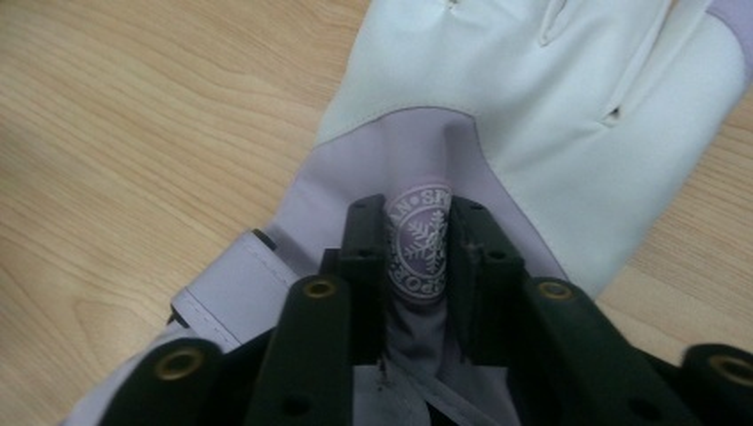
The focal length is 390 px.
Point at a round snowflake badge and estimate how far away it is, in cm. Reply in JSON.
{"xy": [421, 240], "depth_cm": 8.9}
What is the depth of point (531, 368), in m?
0.061
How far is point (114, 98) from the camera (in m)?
0.198
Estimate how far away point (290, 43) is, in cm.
20.5
